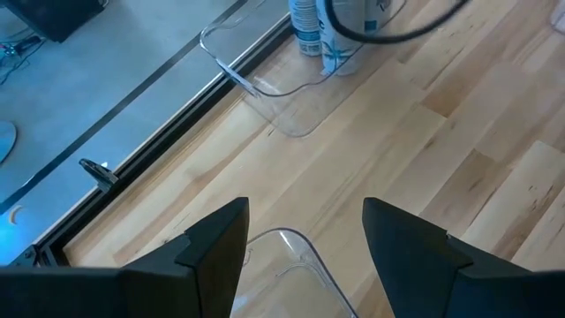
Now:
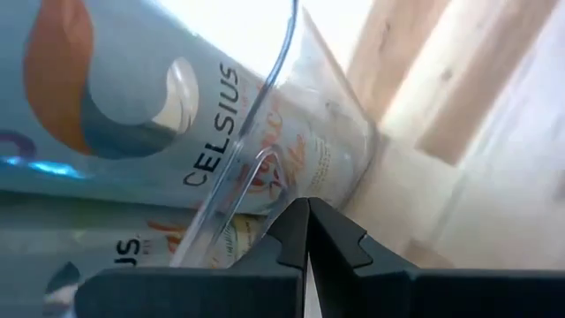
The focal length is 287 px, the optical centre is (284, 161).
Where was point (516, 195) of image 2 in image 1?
out of view
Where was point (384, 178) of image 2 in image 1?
out of view
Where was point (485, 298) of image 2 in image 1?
on the gripper
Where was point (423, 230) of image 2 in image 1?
out of view
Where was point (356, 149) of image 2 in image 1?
out of view
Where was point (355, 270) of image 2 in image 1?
on the gripper
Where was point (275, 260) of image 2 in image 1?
on the gripper
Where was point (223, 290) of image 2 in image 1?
on the gripper
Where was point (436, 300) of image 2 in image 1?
on the gripper
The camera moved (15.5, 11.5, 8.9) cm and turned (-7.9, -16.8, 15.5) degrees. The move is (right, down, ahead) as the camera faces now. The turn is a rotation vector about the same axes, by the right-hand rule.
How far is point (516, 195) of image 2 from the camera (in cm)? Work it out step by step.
Match in image 1: out of view, so can't triangulate
Depth ~ 11.9 cm
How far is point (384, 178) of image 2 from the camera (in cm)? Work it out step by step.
Match in image 1: out of view, so can't triangulate
Depth ~ 15.1 cm
